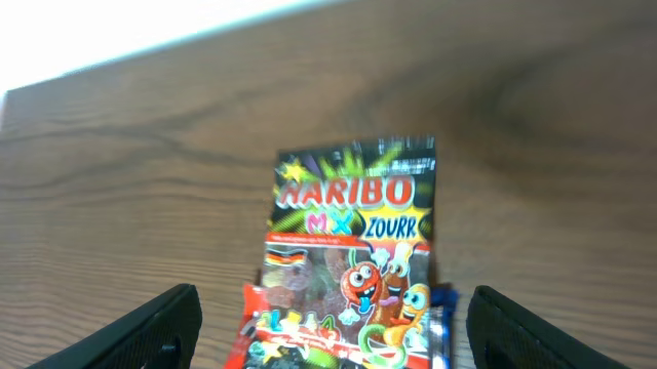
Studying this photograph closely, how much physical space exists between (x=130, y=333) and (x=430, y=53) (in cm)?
22.4

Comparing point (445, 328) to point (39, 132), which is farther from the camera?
point (39, 132)

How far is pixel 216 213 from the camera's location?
28.2cm

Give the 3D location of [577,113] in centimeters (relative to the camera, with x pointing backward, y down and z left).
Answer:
(-18.5, -4.0, -13.8)

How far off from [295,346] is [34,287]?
363 mm

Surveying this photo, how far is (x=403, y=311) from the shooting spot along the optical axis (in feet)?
0.617

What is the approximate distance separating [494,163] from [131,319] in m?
0.195

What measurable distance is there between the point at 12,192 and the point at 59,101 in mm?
135

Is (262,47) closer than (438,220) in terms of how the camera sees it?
No

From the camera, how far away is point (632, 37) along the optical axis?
0.179 m

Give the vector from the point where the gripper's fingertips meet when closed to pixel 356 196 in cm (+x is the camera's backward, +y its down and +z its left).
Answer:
(-12.4, -2.6, -1.8)

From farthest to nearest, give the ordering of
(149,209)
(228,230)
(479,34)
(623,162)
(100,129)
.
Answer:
(100,129), (149,209), (228,230), (479,34), (623,162)

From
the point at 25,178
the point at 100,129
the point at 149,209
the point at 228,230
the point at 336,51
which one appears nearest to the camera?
the point at 336,51

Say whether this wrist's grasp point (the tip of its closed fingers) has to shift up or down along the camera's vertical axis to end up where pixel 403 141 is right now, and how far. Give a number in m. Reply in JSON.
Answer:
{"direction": "up", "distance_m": 0.062}

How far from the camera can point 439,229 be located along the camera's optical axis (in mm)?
208

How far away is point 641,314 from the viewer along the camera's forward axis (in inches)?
6.46

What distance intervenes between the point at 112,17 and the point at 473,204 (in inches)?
15.68

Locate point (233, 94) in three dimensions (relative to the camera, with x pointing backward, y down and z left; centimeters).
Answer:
(-29.0, -7.9, 8.5)

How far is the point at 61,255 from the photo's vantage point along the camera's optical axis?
0.364 metres

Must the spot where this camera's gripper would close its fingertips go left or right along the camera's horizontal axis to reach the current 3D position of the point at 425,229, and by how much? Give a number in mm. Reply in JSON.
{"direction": "right", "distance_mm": 57}

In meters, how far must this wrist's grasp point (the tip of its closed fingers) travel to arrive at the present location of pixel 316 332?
0.120

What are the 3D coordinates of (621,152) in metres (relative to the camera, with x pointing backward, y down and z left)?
(-0.175, -0.017, -0.154)

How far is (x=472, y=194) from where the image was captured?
20.2 cm

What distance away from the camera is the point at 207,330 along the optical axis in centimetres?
27.0

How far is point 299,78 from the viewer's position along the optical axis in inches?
10.41

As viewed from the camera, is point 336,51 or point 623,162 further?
point 336,51

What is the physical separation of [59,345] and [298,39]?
1.295 ft
